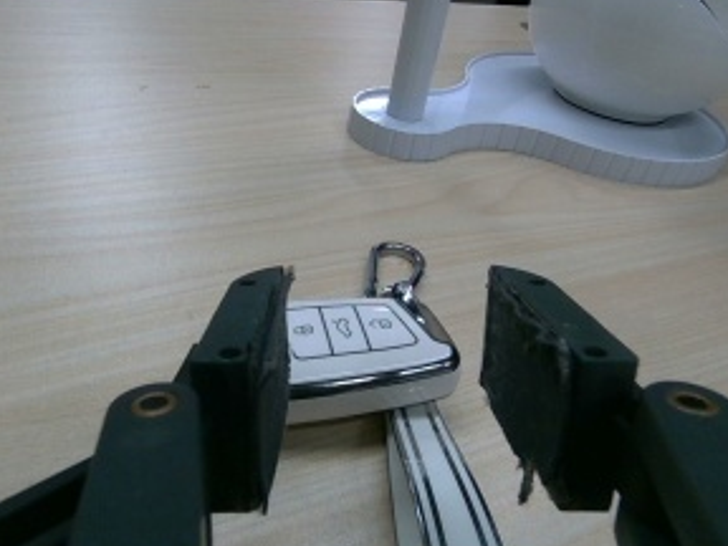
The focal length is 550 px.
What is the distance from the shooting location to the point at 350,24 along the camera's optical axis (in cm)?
45.5

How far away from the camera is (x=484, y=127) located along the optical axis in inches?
11.66

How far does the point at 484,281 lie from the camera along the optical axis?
0.214 m

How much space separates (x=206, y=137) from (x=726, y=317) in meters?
0.242

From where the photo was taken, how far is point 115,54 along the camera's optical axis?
1.092 feet

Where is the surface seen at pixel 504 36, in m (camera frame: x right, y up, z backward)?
(0.126, 0.214, -0.499)

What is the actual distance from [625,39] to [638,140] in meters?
0.057

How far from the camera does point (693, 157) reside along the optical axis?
12.17 inches

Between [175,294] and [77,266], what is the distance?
0.037 metres

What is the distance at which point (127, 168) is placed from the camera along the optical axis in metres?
0.236

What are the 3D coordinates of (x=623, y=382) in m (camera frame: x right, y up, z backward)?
(0.033, -0.014, -0.071)

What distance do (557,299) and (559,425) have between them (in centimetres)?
2.2

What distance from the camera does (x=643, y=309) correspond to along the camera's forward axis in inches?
8.50

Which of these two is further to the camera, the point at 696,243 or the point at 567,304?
the point at 696,243

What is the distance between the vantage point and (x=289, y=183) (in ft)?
0.811

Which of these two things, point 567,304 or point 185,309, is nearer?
point 567,304
